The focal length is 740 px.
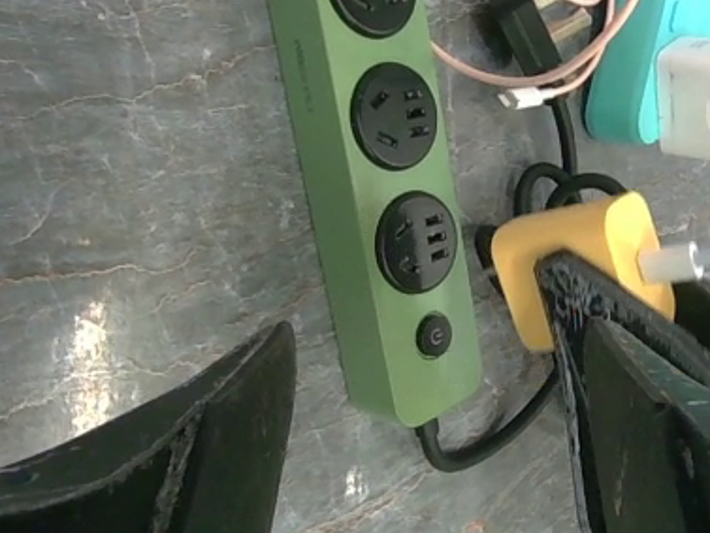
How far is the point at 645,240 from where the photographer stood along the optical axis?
8.16 inches

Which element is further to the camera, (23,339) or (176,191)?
(176,191)

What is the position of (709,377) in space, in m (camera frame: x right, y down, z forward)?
(0.088, 0.028, 0.174)

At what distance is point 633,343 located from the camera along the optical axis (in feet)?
0.409

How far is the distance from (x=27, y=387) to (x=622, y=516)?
0.172m

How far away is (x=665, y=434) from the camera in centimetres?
9.0

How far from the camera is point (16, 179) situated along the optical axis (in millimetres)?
215

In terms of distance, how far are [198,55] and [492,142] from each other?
0.137 meters

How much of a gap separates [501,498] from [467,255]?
119mm

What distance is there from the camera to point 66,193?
0.223 m

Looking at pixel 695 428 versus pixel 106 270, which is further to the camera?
pixel 106 270

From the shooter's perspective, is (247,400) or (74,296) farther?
(74,296)

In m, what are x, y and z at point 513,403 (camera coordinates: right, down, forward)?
(0.075, 0.065, 0.343)

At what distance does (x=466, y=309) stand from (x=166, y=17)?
14.4 cm

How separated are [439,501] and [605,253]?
0.164m

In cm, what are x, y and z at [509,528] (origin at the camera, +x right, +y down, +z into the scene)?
(7.4, 12.5, 34.7)

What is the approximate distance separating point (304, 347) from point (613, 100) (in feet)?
0.629

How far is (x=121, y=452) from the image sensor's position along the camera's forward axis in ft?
0.292

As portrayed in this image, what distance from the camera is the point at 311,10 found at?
0.774 ft

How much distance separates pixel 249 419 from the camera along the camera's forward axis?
0.118 metres

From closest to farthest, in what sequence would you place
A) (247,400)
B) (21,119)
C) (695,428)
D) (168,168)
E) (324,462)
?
(695,428) → (247,400) → (21,119) → (168,168) → (324,462)

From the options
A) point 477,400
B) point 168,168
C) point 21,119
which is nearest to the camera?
point 21,119

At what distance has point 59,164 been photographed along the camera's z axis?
0.221 meters
